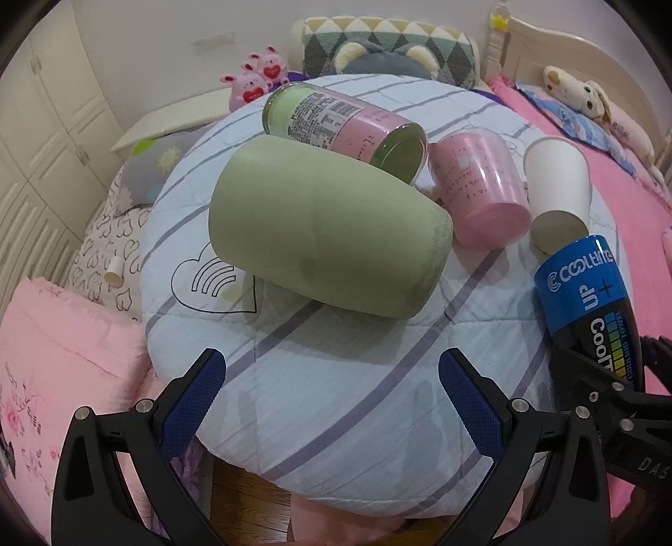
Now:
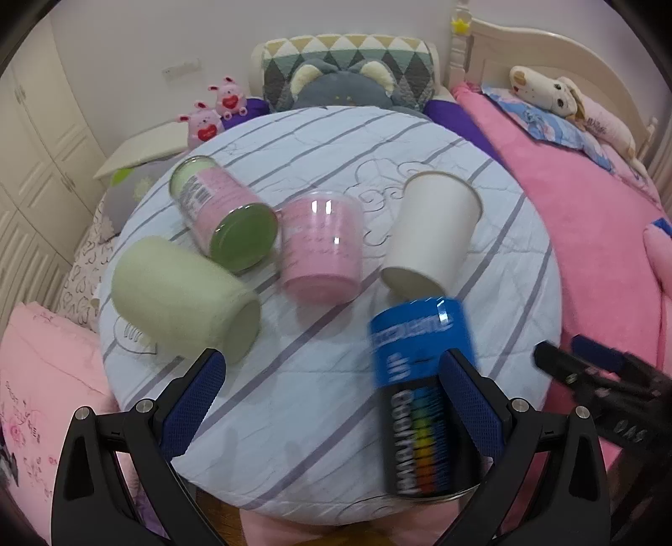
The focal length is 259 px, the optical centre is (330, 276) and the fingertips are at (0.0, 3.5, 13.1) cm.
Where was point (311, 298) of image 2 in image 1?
[486, 235]
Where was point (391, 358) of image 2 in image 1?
[582, 288]
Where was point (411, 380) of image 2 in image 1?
[601, 307]
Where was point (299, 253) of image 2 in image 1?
[486, 182]
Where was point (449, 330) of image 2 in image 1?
[613, 262]
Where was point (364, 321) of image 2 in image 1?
[519, 267]
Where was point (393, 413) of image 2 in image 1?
[594, 340]
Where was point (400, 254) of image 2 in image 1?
[554, 200]
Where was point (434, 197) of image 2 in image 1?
[566, 156]
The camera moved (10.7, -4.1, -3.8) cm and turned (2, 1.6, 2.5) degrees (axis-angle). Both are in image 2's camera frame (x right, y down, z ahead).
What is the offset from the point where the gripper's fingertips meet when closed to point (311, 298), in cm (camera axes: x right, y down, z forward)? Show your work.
Match in image 1: (486, 235)
Lens distortion: too large to triangulate
Depth ≈ 18.9 cm
Right of the camera = (x − centre x) × depth ÷ focal length = (311 − 330) × 18.9 ÷ 259 = -1.4 cm
Down from the camera = (y − centre y) × depth ÷ focal length = (298 − 276) × 18.9 ÷ 259 = 1.6 cm
Offset = (right, down, depth) − fingertips = (-1.4, 1.6, 18.9) − (0.0, 3.5, 13.1) = (-1.4, -1.9, 5.8) cm
Is that point where the fingertips would close? no
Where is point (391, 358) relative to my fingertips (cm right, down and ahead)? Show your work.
Match in image 1: (582, 288)
Lens distortion: too large to triangulate
Depth ≈ 12.7 cm
Right of the camera ≈ 3.1 cm
Down from the camera ≈ 4.3 cm
Offset = (right, down, depth) − fingertips = (3.1, 4.3, 12.7) − (0.0, 3.5, 13.1) = (3.1, 0.8, -0.4) cm
Is that point where the fingertips would close? maybe
